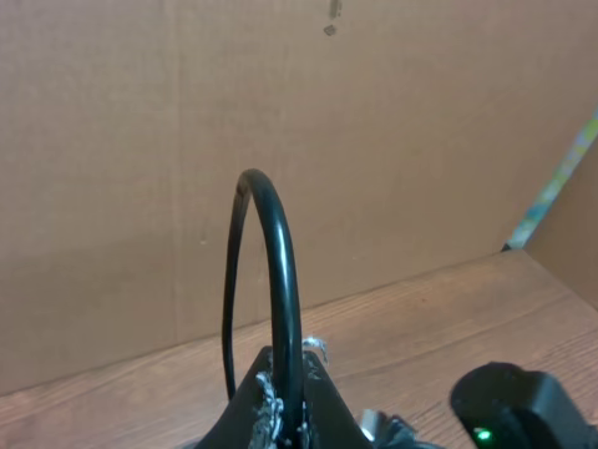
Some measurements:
Distance between the spot at pixel (502,257) and the spot at pixel (391,84) please
Options: 0.678 m | 0.397 m
Answer: 0.678 m
Tell me how far into the scene the spot at pixel (391,84) sits, measured from the camera.
Options: 0.181 m | 0.320 m | 0.566 m | 0.102 m
Answer: 0.566 m
What is the depth value of the spot at pixel (14,195)?
Options: 0.904 m | 0.435 m
Answer: 0.435 m
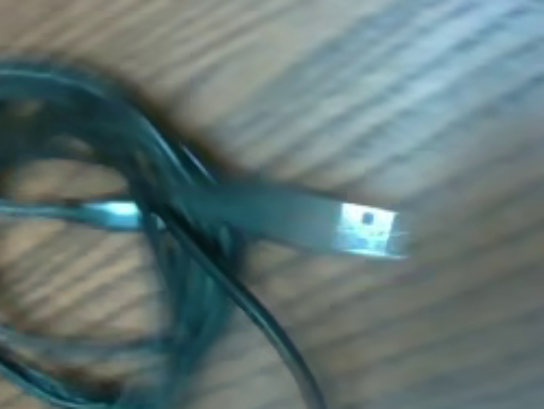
Distance between the spot at pixel (199,401) and the spot at pixel (477,377) please
Options: 0.047 m | 0.131 m | 0.078 m | 0.028 m
Answer: 0.078 m
Tell me how far into the scene the spot at pixel (333,180) sits, measured from the camera.
Options: 0.191 m | 0.100 m | 0.367 m | 0.052 m
Answer: 0.191 m
What is the depth value of the spot at pixel (330,114)?
Options: 0.040 m | 0.190 m | 0.087 m | 0.413 m
Answer: 0.190 m
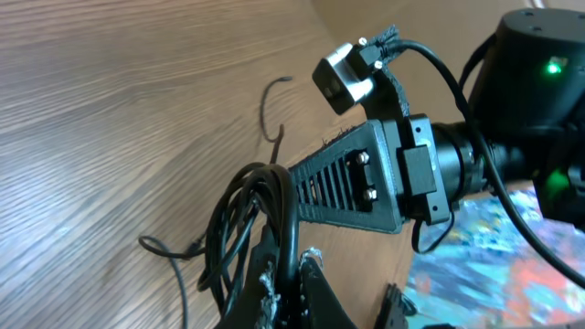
Distance between the spot at pixel (116,39) and the spot at pixel (298,55) please
Options: 2.154 m | 0.420 m | 1.249 m | 0.725 m
Answer: 0.420 m
Tell me how far into the scene the spot at pixel (401,59) sits, measured from the camera.
Options: 0.590 m | 0.840 m
Answer: 0.840 m
What is the depth value of the spot at pixel (527,265)?
Options: 0.945 m | 1.765 m
Answer: 0.945 m
